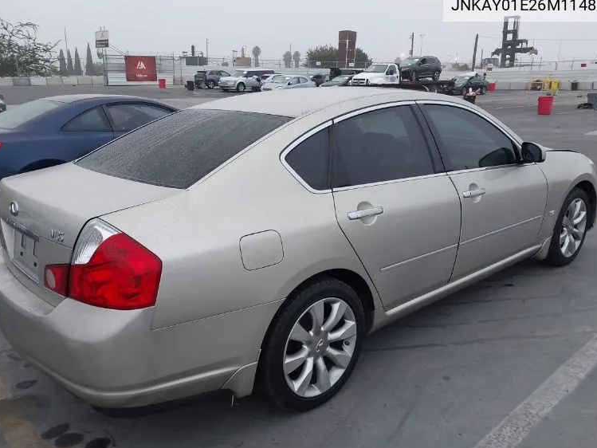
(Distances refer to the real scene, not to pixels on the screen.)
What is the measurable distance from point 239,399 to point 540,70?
66.6m

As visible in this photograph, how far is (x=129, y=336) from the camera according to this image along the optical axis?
196 cm

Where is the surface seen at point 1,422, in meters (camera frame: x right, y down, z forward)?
(-1.47, 0.98, 2.58)

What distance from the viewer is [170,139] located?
2.93 meters

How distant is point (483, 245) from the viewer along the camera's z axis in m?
3.48

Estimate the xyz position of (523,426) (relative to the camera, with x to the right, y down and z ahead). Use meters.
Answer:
(1.09, 0.98, 2.55)

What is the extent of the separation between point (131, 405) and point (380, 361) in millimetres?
1593

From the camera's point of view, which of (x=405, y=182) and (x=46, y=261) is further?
(x=405, y=182)

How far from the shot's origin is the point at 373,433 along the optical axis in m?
2.50

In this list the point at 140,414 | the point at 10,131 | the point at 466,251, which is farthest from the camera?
the point at 10,131

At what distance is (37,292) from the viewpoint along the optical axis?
230 cm

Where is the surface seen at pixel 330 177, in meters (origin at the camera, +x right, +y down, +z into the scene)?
(0.16, -0.24, 2.68)

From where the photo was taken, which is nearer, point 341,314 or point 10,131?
point 341,314

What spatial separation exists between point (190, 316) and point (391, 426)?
46.4 inches

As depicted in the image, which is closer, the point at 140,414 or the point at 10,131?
the point at 140,414

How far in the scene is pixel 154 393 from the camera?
6.80 feet

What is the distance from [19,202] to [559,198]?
3.77 metres

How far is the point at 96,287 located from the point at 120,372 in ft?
1.11

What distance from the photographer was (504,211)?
11.7 feet

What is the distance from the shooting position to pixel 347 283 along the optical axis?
2.74 meters

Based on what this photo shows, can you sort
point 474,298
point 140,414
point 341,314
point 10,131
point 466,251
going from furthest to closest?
point 10,131
point 474,298
point 466,251
point 341,314
point 140,414

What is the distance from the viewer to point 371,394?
2.82m

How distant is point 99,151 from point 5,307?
1118 millimetres
